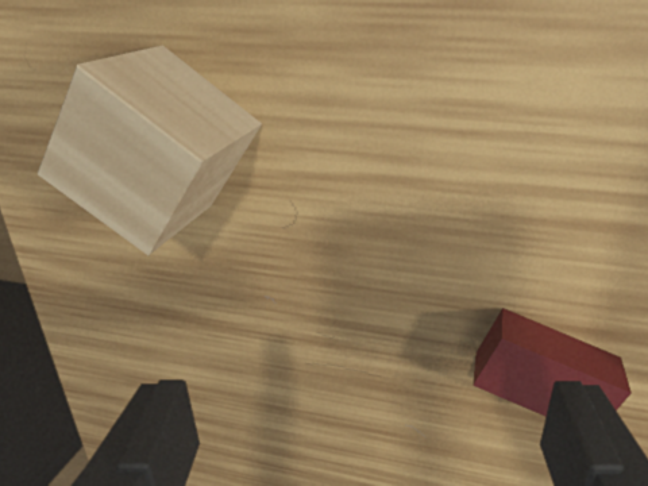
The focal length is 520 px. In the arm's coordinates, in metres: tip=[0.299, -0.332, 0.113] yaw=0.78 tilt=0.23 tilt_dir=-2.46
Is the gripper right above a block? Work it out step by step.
Block: at (540, 359)
Where the gripper would land: (420, 249)
Offset right in the picture ~ 0.040 m
Offset up in the picture ~ -0.024 m
Picture right, in the arm's axes = (cos(yaw), sin(yaw)) = (cos(0.78), sin(0.78)) = (0.711, 0.703)
Picture up, in the arm's axes = (-sin(yaw), cos(yaw)) = (-0.703, 0.711)
Move = offset right * picture right + offset up * picture up = 0.040 * (0.711, 0.703) + (-0.024) * (-0.703, 0.711) = (0.045, 0.011) m
New position = tip + move = (0.299, -0.332) + (0.045, 0.011) = (0.344, -0.321) m
Distance to move = sqrt(0.045**2 + 0.011**2) = 0.046 m
Lined up (within 0.02 m)? 0.046 >= 0.02, so no
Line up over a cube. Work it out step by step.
Cube: at (145, 143)
Where the gripper would land: (420, 249)
Offset right in the picture ~ -0.067 m
Offset up in the picture ~ 0.042 m
Picture right, in the arm's axes = (cos(yaw), sin(yaw)) = (cos(0.78), sin(0.78)) = (0.711, 0.703)
Picture up, in the arm's axes = (-sin(yaw), cos(yaw)) = (-0.703, 0.711)
Move = offset right * picture right + offset up * picture up = -0.067 * (0.711, 0.703) + 0.042 * (-0.703, 0.711) = (-0.077, -0.017) m
New position = tip + move = (0.299, -0.332) + (-0.077, -0.017) = (0.222, -0.349) m
Distance to move = sqrt((-0.077)**2 + (-0.017)**2) = 0.079 m
Already lined up (within 0.02 m)? 0.079 >= 0.02, so no
